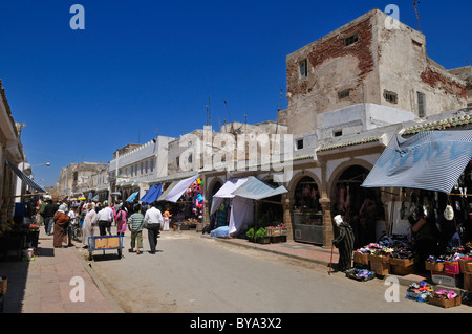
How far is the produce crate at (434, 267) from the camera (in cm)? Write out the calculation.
Endpoints: (425, 266), (443, 267)
Physical span ~ 36.5 cm
Apparent span = sqrt((443 - 425)**2 + (267 - 266)**2) = 18 px
Focal length ~ 310 px
Distance = focal length * physical span / apparent span = 310 * 36.5 / 18 = 628.6 cm
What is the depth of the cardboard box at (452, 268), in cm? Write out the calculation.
Endpoints: (443, 268), (459, 268)
Physical span ~ 29.0 cm
Apparent span = 459 - 443 = 16 px
Distance = focal length * physical span / apparent span = 310 * 29.0 / 16 = 561.9 cm
